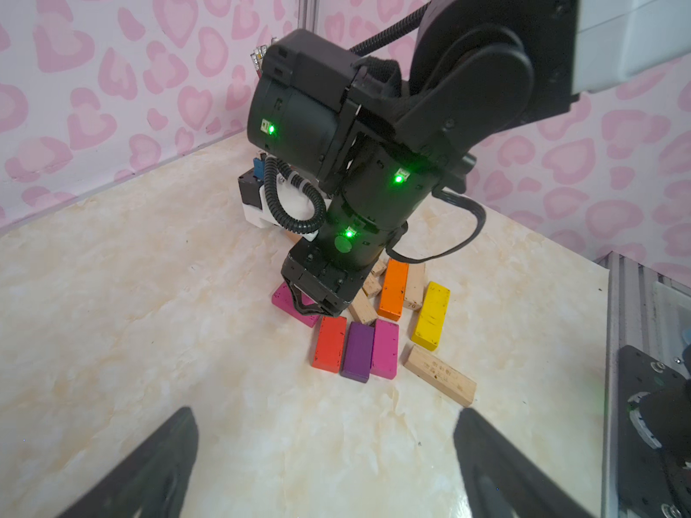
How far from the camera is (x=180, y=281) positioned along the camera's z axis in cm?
35.3

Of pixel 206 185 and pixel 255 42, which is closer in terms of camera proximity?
pixel 206 185

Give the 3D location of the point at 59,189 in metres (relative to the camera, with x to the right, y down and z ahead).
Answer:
(-0.428, -0.098, 0.403)

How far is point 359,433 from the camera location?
0.291 metres

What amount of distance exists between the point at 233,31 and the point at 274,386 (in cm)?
56.5

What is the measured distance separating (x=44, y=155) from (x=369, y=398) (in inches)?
20.52

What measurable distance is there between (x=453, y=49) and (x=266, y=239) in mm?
350

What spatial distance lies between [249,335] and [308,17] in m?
0.624

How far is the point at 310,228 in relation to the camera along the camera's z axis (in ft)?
0.834

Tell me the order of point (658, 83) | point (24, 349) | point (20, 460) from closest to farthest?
point (20, 460)
point (24, 349)
point (658, 83)

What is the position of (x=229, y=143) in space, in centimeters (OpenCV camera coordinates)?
(-23.2, -21.5, 56.1)

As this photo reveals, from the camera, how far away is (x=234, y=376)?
29.8 centimetres

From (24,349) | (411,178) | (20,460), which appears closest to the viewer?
(411,178)

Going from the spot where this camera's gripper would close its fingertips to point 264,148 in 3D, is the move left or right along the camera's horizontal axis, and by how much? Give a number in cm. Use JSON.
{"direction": "left", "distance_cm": 4.3}

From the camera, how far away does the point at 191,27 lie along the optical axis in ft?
1.471

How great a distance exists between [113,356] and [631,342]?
2.124 ft

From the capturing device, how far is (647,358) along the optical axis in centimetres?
40.8

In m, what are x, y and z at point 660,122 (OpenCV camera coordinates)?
(0.447, -0.183, 0.446)

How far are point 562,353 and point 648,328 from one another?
164 mm

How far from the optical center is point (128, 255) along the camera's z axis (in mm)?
362

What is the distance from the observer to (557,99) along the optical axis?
122 mm

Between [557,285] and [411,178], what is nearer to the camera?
[411,178]

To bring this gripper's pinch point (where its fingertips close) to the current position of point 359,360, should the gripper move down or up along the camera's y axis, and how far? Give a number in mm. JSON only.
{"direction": "down", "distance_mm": 54}

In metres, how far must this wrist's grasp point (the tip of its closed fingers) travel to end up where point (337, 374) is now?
0.238

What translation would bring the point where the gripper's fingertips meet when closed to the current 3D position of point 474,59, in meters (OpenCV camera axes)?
(0.053, -0.118, 0.014)

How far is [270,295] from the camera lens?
1.204ft

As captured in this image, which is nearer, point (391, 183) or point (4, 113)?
point (391, 183)
